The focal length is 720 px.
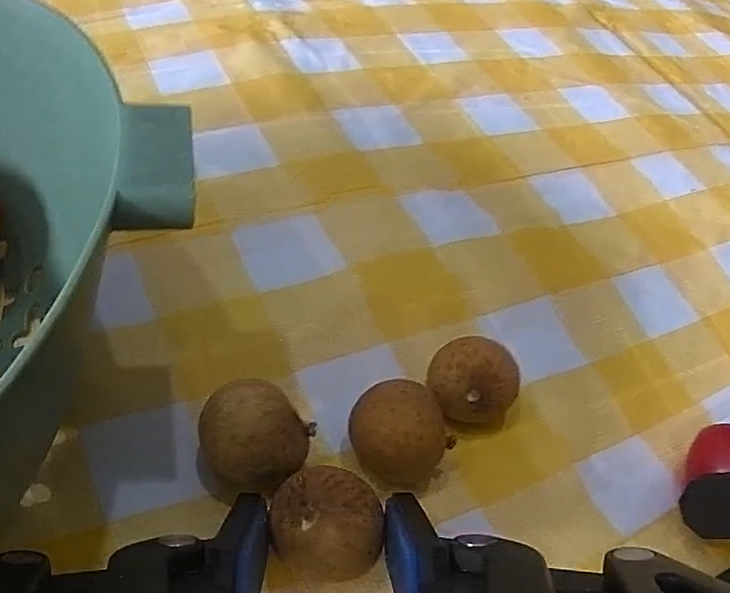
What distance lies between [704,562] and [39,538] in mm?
186

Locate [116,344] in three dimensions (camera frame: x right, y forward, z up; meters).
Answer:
(-0.071, 0.198, -0.013)

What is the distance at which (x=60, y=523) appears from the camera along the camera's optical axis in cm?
16.0

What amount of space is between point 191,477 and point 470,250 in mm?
127

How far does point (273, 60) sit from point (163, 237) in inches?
4.81

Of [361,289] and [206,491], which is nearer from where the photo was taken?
[206,491]

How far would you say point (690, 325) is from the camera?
25.2 centimetres

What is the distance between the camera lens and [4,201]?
7.82 inches

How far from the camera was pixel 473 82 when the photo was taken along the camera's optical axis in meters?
0.33

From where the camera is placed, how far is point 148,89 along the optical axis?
28.1 cm

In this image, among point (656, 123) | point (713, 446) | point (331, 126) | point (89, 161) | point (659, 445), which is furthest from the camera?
point (656, 123)

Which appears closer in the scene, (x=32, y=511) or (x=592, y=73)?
(x=32, y=511)

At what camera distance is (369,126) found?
0.948 feet

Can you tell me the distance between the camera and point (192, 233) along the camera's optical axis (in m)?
0.23

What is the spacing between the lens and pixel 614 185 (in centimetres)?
29.8

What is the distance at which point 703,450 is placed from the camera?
0.19m

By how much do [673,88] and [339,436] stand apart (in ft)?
1.02

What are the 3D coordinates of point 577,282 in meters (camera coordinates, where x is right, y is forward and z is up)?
(0.077, 0.253, 0.006)

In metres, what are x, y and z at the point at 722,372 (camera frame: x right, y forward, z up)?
(0.132, 0.240, -0.026)

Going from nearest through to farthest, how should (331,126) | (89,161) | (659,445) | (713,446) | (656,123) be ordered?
(89,161)
(713,446)
(659,445)
(331,126)
(656,123)

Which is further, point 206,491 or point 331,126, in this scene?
point 331,126

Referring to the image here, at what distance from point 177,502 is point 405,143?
0.17 metres
